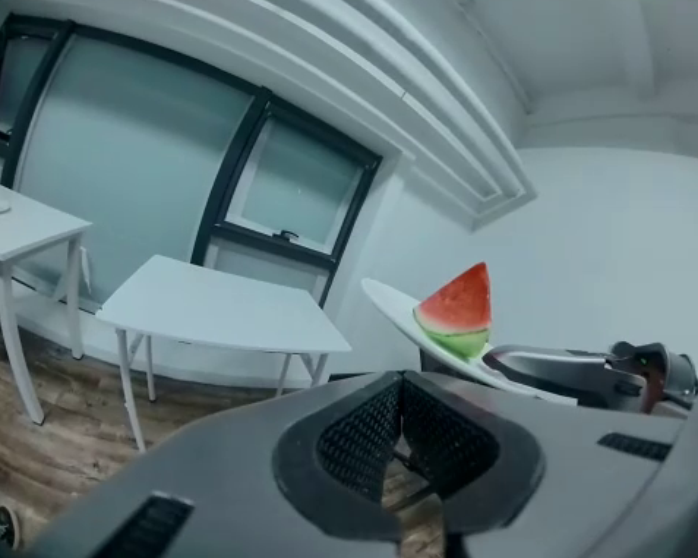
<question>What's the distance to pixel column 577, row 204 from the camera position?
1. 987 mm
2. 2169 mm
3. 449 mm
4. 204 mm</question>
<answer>1.</answer>
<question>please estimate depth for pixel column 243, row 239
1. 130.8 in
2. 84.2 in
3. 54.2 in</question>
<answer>3.</answer>
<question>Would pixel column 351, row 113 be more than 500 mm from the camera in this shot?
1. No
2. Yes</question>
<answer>2.</answer>
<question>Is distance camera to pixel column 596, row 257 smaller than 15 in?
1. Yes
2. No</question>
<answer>2.</answer>
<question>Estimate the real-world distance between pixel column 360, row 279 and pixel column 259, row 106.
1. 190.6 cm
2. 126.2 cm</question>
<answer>2.</answer>
